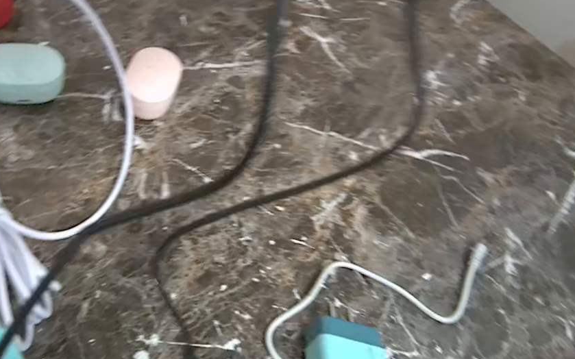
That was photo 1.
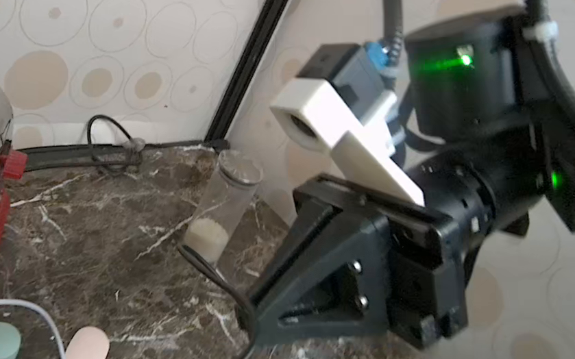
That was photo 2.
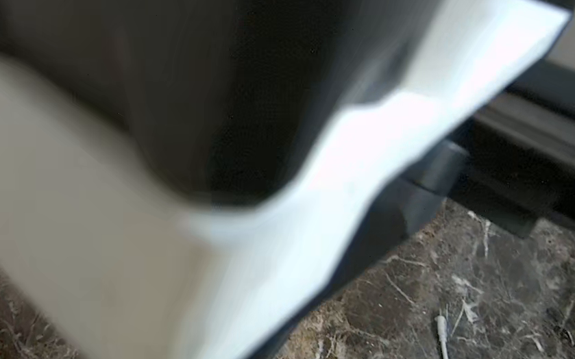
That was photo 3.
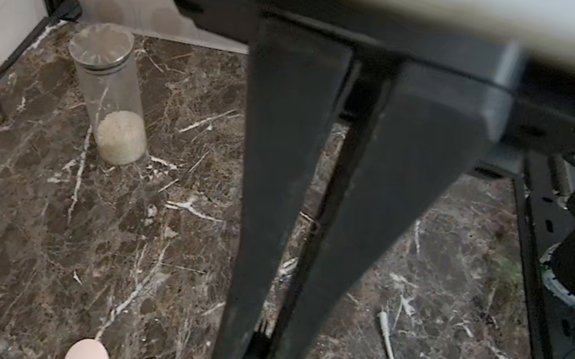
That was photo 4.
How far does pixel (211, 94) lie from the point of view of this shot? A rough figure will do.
65 cm.

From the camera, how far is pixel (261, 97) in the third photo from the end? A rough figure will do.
99 cm.

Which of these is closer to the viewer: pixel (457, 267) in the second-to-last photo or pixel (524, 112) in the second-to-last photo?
Pixel (524, 112) in the second-to-last photo.

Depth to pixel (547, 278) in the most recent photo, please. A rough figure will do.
53 cm.

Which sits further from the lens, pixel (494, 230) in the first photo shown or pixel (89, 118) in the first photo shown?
Pixel (494, 230) in the first photo shown.

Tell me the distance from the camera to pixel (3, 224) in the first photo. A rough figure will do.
22 cm.

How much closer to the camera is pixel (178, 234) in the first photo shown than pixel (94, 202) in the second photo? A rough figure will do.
36 cm.

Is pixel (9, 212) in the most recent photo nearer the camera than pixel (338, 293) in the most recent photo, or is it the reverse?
Pixel (338, 293) in the most recent photo.

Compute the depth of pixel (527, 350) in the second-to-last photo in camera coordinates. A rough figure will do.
47 cm.

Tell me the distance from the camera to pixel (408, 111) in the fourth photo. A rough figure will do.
9 cm.

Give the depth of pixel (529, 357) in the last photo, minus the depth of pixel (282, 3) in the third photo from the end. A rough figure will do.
-42 cm.

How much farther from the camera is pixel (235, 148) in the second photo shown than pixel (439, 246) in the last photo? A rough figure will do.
48 cm.

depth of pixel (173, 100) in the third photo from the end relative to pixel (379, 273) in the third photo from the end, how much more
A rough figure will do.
65 cm.

